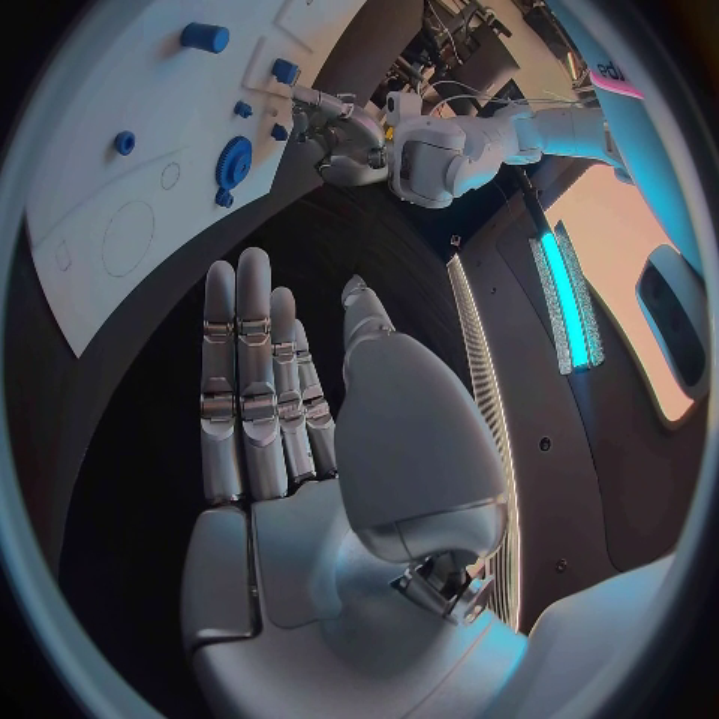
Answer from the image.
**Question:** What is the distance between the camera and the spot at pixel x=498, y=403?
**Answer:** 135 cm

**Question:** Does the gap between the lens and the spot at pixel x=301, y=192 exceed 80 cm? Yes or no?
**Answer:** No

**Question:** How far away does the spot at pixel x=516, y=208 sit from the point where this was shot?
**Answer:** 176 cm

**Question:** Which is the far one, the spot at pixel x=276, y=167 or the spot at pixel x=327, y=235?
**Answer:** The spot at pixel x=327, y=235

**Question:** The spot at pixel x=501, y=238 and the spot at pixel x=259, y=149: which one is nearer to the camera?
**Answer:** The spot at pixel x=259, y=149

**Question:** I'd like to know the distance between the spot at pixel x=498, y=403 and the spot at pixel x=301, y=192.
**Answer:** 169 cm

